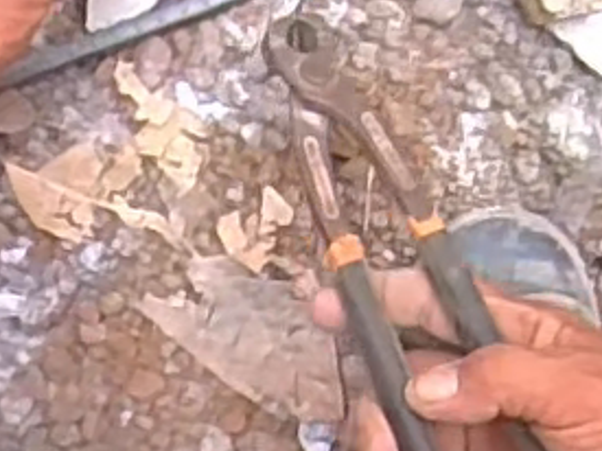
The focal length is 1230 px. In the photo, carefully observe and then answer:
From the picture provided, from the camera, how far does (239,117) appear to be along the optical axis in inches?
21.44

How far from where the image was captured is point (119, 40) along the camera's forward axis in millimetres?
529

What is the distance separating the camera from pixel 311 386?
1.841 ft

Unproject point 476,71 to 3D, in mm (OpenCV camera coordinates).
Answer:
(77, -68, 539)

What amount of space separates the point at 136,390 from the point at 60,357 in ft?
0.124

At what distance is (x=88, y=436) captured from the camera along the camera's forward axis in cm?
58.1

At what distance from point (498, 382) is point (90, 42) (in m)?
0.237

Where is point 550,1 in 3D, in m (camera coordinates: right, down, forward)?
(0.101, -0.091, 0.496)

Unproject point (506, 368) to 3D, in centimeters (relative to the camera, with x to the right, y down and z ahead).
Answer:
(6.8, 4.7, 40.3)

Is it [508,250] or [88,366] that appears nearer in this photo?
[508,250]

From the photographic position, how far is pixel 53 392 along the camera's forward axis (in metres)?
0.572

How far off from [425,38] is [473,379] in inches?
7.59

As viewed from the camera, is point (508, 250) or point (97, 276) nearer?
point (508, 250)

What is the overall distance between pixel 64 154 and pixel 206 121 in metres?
0.063

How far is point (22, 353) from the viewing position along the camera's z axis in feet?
1.882

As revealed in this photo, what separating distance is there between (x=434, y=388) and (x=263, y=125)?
6.85 inches

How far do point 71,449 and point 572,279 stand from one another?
0.247 meters

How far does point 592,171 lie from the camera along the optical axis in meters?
0.533

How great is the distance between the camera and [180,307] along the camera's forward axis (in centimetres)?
56.5

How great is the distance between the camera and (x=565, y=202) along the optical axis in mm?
543
